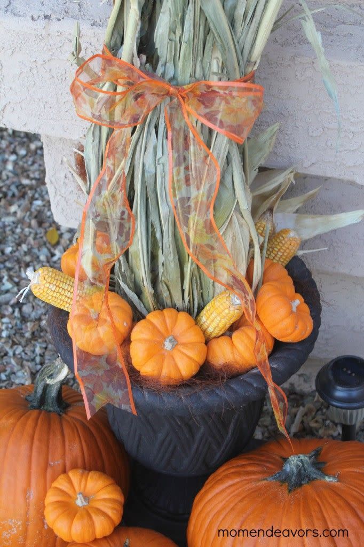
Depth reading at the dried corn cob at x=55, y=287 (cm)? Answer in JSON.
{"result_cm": 108}

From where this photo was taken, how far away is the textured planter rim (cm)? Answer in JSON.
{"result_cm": 101}

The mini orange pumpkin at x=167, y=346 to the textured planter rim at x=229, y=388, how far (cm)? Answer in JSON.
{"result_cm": 8}

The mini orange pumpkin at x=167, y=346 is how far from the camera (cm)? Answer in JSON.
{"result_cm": 102}

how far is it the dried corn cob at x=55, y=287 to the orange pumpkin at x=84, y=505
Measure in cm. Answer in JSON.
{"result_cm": 26}

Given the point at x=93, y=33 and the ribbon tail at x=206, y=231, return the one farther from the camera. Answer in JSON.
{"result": "point at x=93, y=33"}

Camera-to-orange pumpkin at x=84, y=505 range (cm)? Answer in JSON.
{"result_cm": 108}

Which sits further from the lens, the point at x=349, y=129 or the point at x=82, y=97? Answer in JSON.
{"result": "point at x=349, y=129"}

